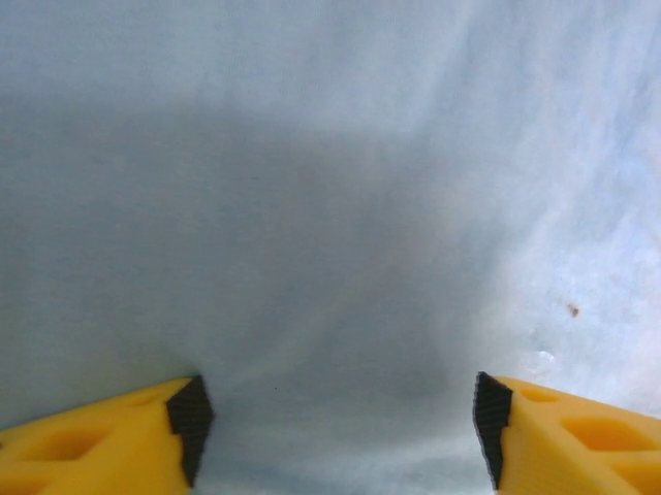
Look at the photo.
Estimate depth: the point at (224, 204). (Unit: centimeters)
9.5

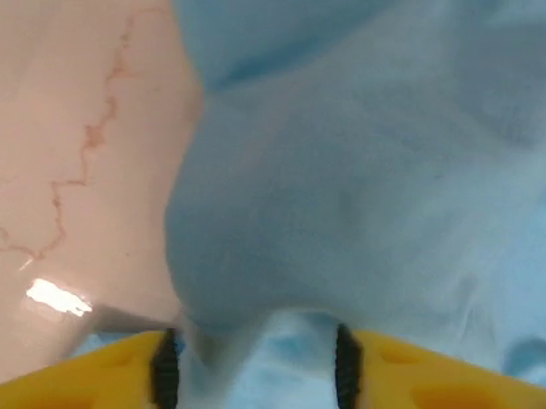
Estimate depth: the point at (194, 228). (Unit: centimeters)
16.8

